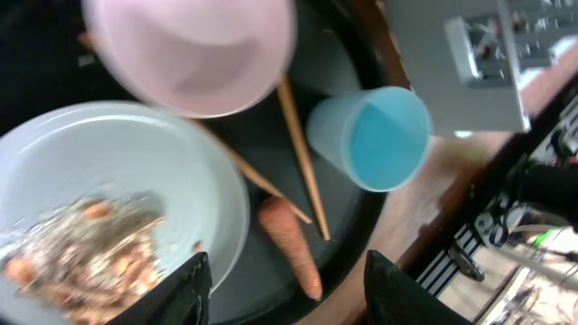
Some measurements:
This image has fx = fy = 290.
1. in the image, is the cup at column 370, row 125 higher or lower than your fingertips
higher
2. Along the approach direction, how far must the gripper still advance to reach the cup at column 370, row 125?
17.8 cm
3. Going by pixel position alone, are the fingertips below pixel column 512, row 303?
no
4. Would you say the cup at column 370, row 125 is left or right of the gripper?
right
